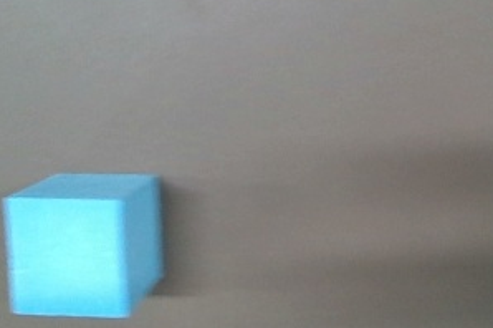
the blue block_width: 8 cm
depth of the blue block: 31 cm
